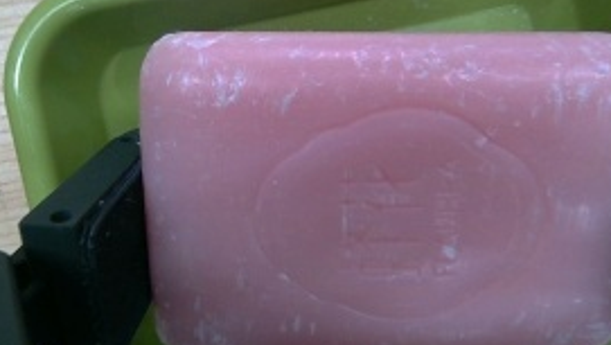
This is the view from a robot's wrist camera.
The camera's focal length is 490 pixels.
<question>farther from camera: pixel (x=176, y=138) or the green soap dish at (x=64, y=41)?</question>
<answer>It would be the green soap dish at (x=64, y=41).</answer>
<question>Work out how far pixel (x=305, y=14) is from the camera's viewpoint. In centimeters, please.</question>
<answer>10.9 centimeters, roughly.</answer>
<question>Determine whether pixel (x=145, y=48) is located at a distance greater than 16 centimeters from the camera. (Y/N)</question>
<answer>N</answer>
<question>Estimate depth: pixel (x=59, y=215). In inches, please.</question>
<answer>Roughly 2.7 inches.</answer>
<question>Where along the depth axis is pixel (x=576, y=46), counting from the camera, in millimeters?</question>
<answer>Somewhere near 67 millimeters.</answer>
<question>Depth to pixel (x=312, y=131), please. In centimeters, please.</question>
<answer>6.9 centimeters from the camera.</answer>
